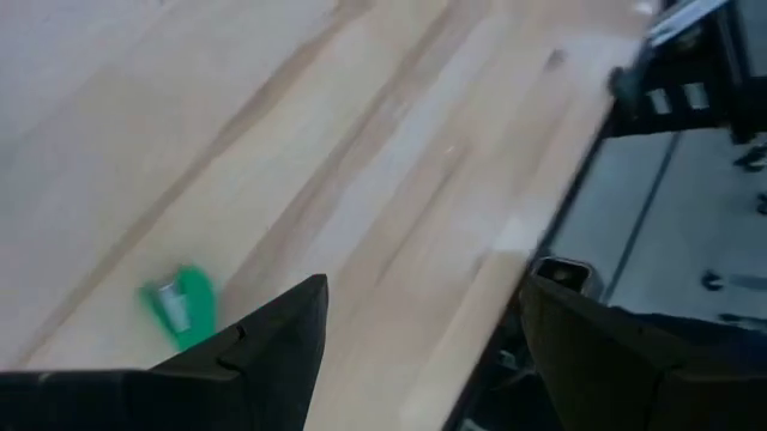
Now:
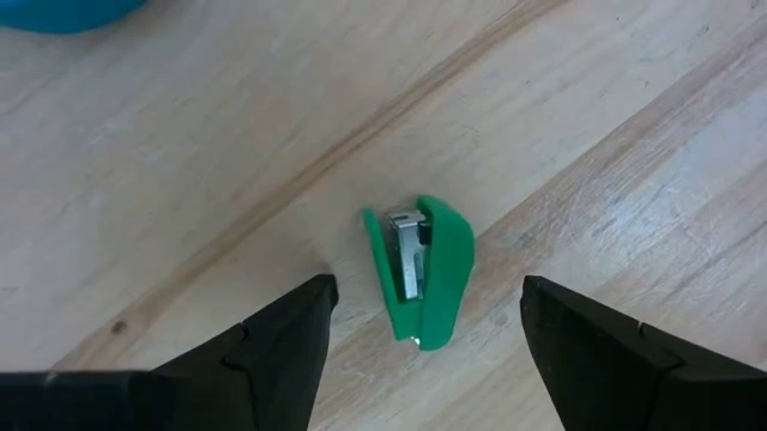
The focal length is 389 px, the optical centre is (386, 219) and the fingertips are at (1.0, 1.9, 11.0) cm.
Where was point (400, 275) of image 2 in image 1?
[170, 319]
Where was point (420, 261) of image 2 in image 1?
[184, 305]
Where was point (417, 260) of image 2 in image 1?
[183, 304]
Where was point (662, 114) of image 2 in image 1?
[320, 182]
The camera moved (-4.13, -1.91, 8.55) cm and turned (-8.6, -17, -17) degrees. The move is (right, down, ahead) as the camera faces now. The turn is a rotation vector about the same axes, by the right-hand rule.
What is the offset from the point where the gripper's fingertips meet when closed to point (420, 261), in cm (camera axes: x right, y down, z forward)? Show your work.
Same point in image 1: (184, 305)
Lens distortion: small
Corrected for the turn = (184, 305) rotated by (8.6, 17, 17) degrees = (309, 201)
Shift in x = 309 - 420 = -111 px
Pixels from centre = 309 - 386 = -77 px
Depth = (focal length * move right - pixels from centre * move ahead) / shift = (389 * (-4.13) - (-77) * 8.55) / (-111) = (-1606.57 - (-658.35)) / (-111) = -948.22 / (-111) = 8.5 cm
Right of the camera = (x - centre x) * depth / focal length = (420 - 386) * 8.5 / 389 = 0.7 cm
Down from the camera = (y - centre y) * depth / focal length = (261 - 219) * 8.5 / 389 = 0.9 cm
Offset = (right, down, depth) - fingertips = (0.7, 0.9, 8.5) - (1.0, 1.9, 11.0) = (-0.3, -1.0, -2.5) cm
Between the fingers? maybe
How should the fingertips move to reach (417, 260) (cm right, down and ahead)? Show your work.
Same point in image 1: (183, 304)
Lens distortion: small
Corrected for the turn = (183, 304) rotated by (8.6, 17, 17) degrees = (308, 199)
Shift in x = 308 - 417 = -109 px
Pixels from centre = 308 - 386 = -78 px
Depth = (focal length * move right - pixels from centre * move ahead) / shift = (389 * (-4.13) - (-78) * 8.55) / (-109) = (-1606.57 - (-666.9)) / (-109) = -939.67 / (-109) = 8.6 cm
Right of the camera = (x - centre x) * depth / focal length = (417 - 386) * 8.6 / 389 = 0.7 cm
Down from the camera = (y - centre y) * depth / focal length = (260 - 219) * 8.6 / 389 = 0.9 cm
Offset = (right, down, depth) - fingertips = (0.7, 0.9, 8.6) - (1.0, 1.9, 11.0) = (-0.3, -1.0, -2.4) cm
Between the fingers? maybe
